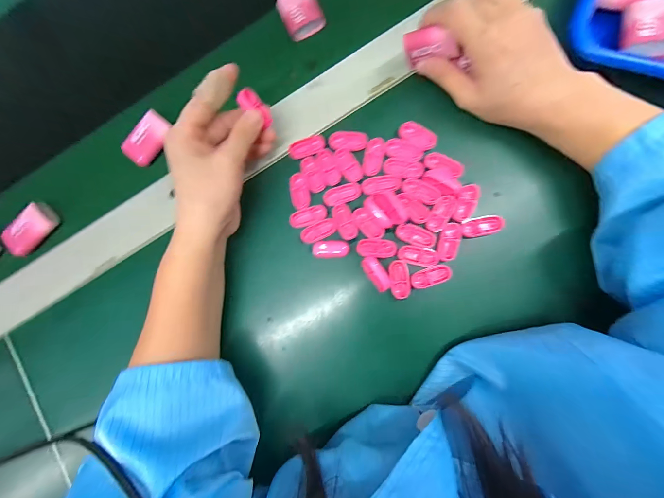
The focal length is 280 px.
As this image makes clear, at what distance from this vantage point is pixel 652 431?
13.0cm

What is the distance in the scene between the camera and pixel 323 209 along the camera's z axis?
26.5 cm

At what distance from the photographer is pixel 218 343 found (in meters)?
0.253

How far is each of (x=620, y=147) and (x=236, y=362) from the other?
0.357m

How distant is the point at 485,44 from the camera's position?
20.3 cm

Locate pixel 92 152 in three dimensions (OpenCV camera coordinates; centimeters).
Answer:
(-28.4, -11.4, 33.4)

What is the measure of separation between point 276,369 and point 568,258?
29.2 cm

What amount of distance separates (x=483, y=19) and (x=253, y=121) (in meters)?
0.186

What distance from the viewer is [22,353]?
29.1 cm

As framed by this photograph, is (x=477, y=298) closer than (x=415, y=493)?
No

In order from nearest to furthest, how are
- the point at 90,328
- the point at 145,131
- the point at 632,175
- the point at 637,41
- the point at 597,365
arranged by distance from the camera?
the point at 597,365 → the point at 632,175 → the point at 637,41 → the point at 145,131 → the point at 90,328

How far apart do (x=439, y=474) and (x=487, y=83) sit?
10.86 inches

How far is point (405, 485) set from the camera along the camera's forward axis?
166 millimetres

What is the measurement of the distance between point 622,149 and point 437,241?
140 mm

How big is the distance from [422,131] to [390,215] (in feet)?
0.276

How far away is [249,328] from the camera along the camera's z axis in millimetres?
286

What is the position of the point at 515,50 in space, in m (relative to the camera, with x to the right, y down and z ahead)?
(0.131, -0.142, 0.201)

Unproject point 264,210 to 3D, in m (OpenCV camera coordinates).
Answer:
(-0.072, -0.041, 0.299)

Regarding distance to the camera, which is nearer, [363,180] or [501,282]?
[363,180]

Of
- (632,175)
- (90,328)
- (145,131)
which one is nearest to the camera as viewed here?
(632,175)

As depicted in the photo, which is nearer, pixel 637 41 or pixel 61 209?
pixel 637 41

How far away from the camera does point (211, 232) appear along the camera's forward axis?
0.718 ft

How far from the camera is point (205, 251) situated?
0.725 ft
